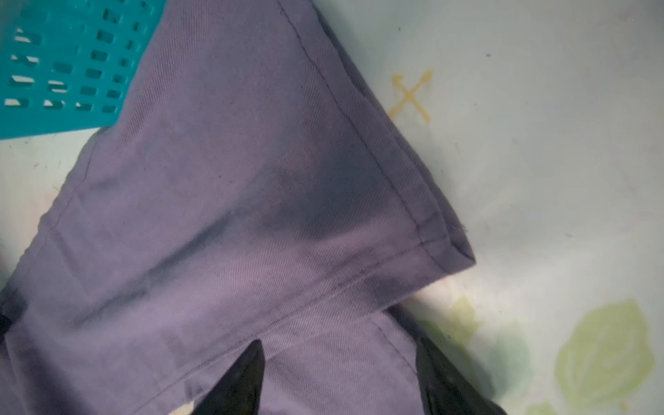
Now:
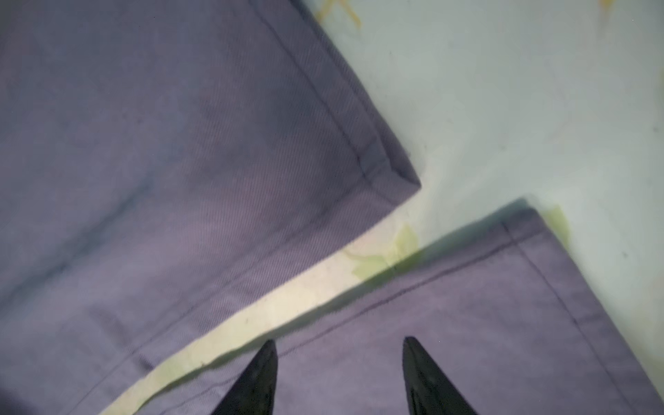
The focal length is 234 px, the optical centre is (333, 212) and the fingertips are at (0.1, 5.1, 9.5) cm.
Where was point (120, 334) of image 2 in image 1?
[179, 354]
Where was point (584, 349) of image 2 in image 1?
out of view
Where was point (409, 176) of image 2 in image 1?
[464, 251]
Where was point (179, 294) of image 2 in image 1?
[231, 326]
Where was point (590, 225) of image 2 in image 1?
out of view
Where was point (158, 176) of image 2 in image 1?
[229, 226]
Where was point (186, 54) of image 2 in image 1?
[275, 134]
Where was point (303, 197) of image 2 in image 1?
[356, 250]
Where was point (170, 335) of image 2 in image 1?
[214, 367]
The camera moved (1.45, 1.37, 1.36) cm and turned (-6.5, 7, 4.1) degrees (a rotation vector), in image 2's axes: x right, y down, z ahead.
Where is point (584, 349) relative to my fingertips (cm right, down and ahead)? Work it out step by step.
Match in image 1: out of view, so can't triangulate
Depth ≈ 11.7 cm
Right of the camera ≈ 12.7 cm
Down from the camera ≈ 6.5 cm
From the fingertips = (right, down, depth) - fingertips = (12.7, 6.5, 11.7) - (0.1, 5.1, 9.5) = (12.6, 1.4, 2.2) cm
Between the fingers? no
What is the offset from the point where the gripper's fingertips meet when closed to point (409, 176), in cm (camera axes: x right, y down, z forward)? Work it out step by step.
Match in image 1: (464, 251)
Lens distortion: small, but non-square pixels can throw off triangulation
Depth ≈ 10.9 cm
Right of the camera ≈ 3.6 cm
Down from the camera ≈ -1.5 cm
From the fingertips = (right, down, depth) - fingertips = (3.6, -1.5, 10.9) - (0.1, 5.1, 9.5) = (3.5, -6.6, 1.4) cm
Between the fingers? no
